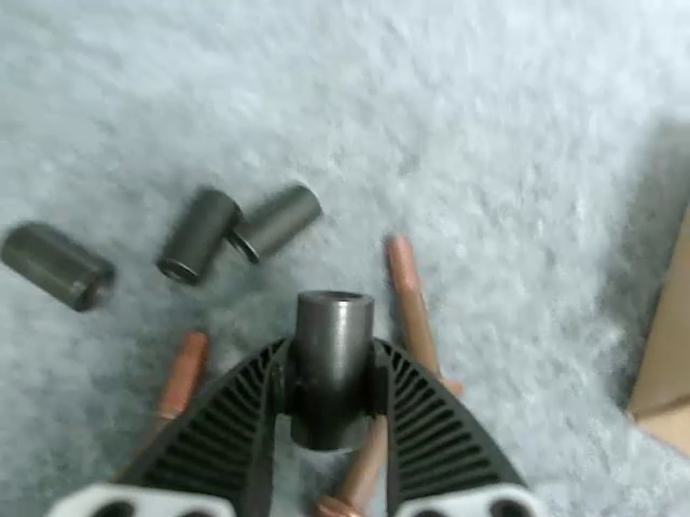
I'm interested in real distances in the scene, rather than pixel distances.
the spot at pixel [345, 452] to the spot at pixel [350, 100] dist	15.7 cm
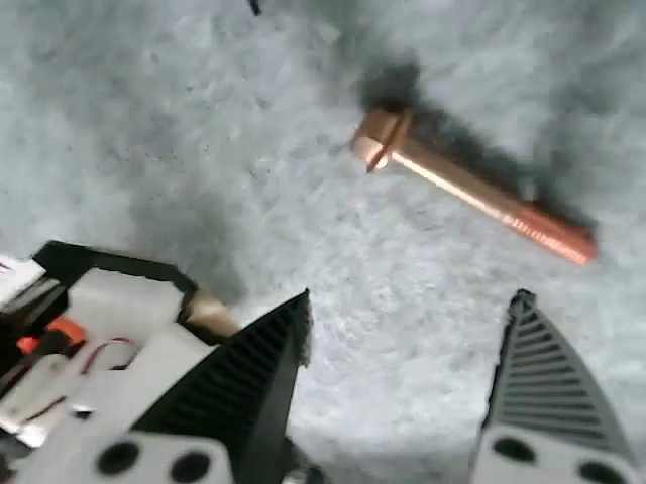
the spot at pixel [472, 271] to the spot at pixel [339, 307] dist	6.5 cm
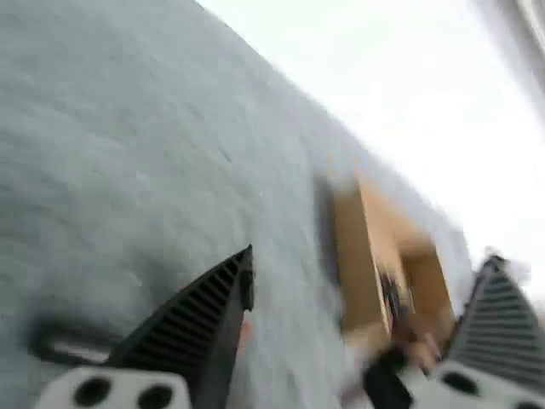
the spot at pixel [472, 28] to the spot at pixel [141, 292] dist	52.6 cm
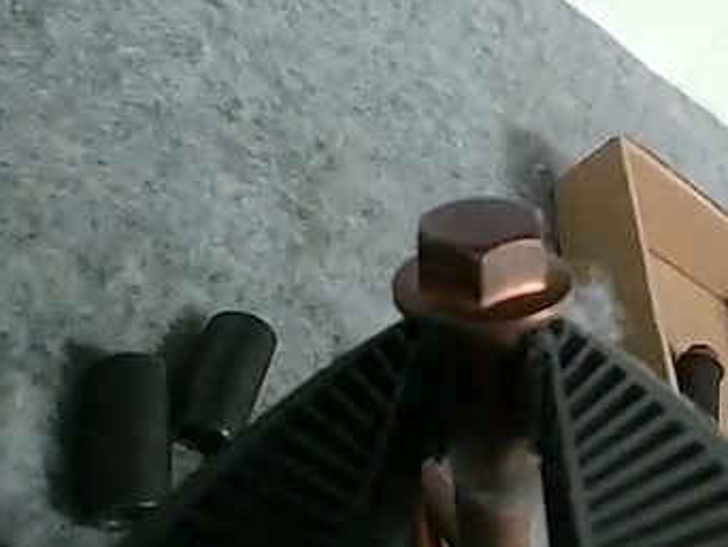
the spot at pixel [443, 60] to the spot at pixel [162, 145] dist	17.1 cm
